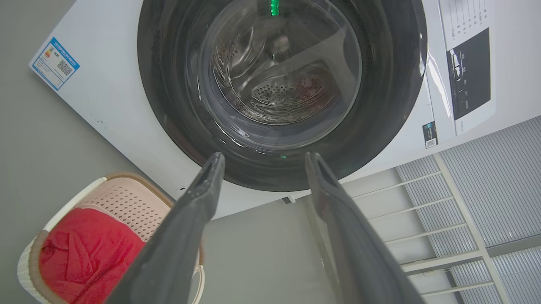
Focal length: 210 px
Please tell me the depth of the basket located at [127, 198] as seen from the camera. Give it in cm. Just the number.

47.1

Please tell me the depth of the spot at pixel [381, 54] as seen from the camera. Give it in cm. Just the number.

34.3

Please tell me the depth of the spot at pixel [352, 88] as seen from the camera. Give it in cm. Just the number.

39.9

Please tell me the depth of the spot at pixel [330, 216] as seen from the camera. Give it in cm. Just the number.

7.4

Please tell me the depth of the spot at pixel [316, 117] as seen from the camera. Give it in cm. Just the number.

46.9

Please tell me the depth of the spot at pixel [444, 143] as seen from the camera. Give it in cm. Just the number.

47.2

